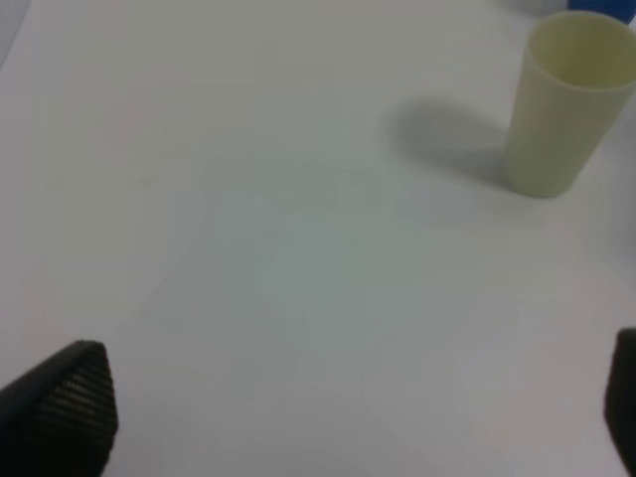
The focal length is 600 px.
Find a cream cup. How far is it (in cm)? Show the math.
Location: (564, 104)
Edges: (517, 94), (617, 115)
Apparent size = √((617 - 517)² + (115 - 94)²) = 102 px
Actual size ≈ 5.7 cm
Distance from the camera = focal length · actual size / apparent size = 600 · 5.7 / 102 = 33.5 cm
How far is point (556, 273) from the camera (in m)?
0.374
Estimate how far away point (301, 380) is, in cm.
33.3
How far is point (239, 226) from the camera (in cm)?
40.4
